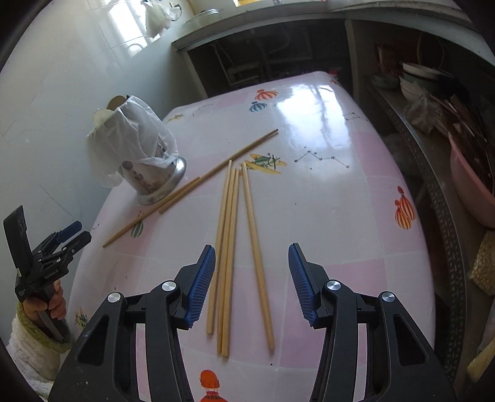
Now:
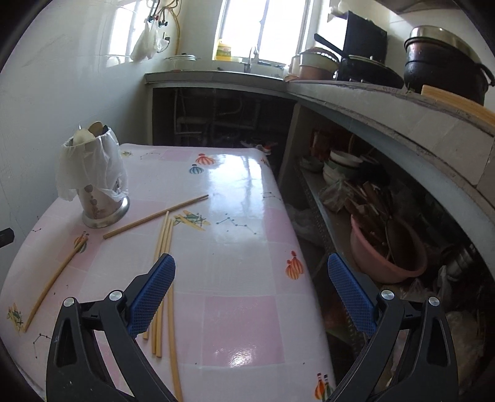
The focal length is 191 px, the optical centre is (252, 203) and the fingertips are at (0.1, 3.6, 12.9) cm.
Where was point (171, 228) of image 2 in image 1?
[237, 180]
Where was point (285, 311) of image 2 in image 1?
[396, 280]
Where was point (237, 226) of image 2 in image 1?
[322, 160]
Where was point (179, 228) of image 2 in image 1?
[247, 177]
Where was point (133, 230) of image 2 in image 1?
[192, 194]
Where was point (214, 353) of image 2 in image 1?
[296, 349]
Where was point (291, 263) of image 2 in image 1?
[400, 205]
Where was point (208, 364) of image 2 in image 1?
[287, 364]
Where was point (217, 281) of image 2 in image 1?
[306, 243]
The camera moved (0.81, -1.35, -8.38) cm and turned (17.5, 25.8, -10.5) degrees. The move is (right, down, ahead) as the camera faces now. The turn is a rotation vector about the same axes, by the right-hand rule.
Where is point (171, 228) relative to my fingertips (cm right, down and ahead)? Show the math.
In image 1: (237, 180)
Lens distortion: too large to triangulate
Depth by eye ≈ 31.1 cm
Right of the camera ≈ -14.3 cm
Down from the camera ≈ 4.3 cm
Offset = (right, down, depth) - fingertips = (-14.3, 4.3, 31.1) - (0.1, 3.6, 12.9) = (-14.4, 0.7, 18.2) cm
Between the fingers? no
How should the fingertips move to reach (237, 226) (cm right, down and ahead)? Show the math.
In image 1: (322, 160)
Lens distortion: small
Corrected for the turn = (322, 160) rotated by (-17.5, -25.8, 10.5) degrees = (233, 225)
Disparity in x = 233 - 237 = -4 px, too small to triangulate
Depth by eye ≈ 34.4 cm
Right of the camera = (x - centre x) * depth / focal length = (237 - 252) * 34.4 / 191 = -2.7 cm
Down from the camera = (y - centre y) * depth / focal length = (226 - 203) * 34.4 / 191 = 4.1 cm
Offset = (right, down, depth) - fingertips = (-2.7, 4.1, 34.4) - (0.1, 3.6, 12.9) = (-2.8, 0.5, 21.5) cm
Between the fingers? no
